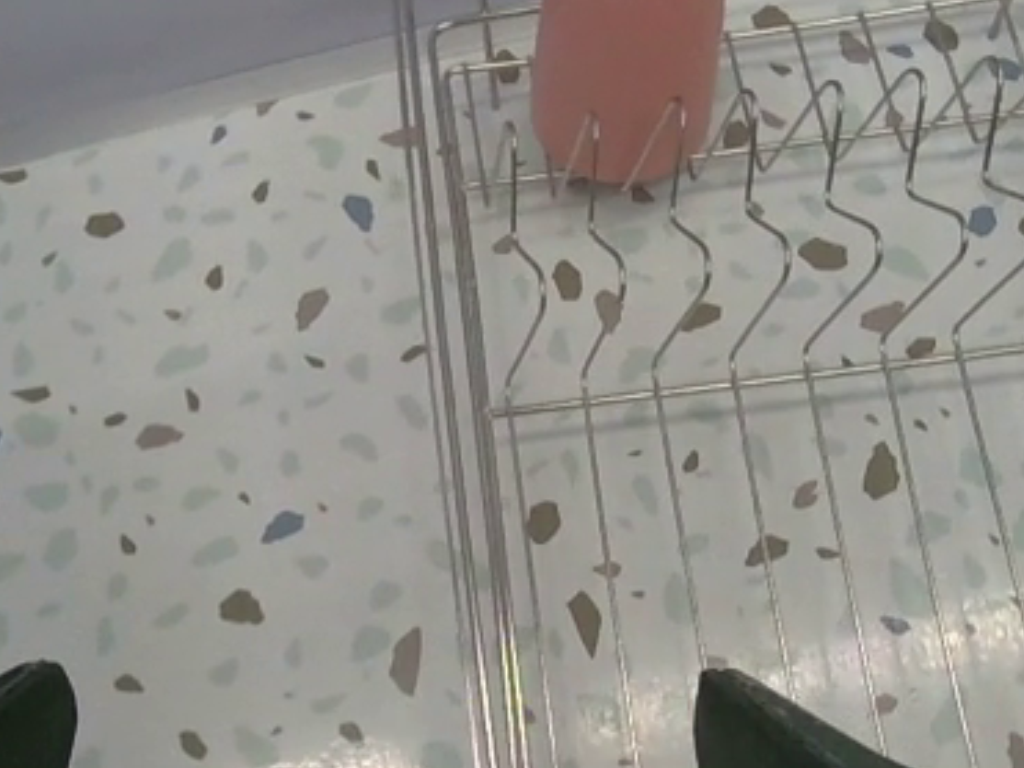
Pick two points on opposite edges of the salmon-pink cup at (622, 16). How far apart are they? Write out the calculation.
Physical size: about 6.7 cm
Edges: (541, 8), (720, 27)
Apparent size = sqrt((720 - 541)^2 + (27 - 8)^2) = 180 px
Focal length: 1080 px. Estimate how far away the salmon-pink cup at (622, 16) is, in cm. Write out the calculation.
Distance from the camera = focal length * physical size / apparent size = 1080 * 6.7 / 180 = 40.2 cm
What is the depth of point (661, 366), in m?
0.47
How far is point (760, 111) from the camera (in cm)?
49.8
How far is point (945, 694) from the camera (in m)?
0.42
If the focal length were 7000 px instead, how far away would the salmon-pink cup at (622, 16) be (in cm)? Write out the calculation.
Distance from the camera = focal length * physical size / apparent size = 7000 * 6.7 / 180 = 260.6 cm
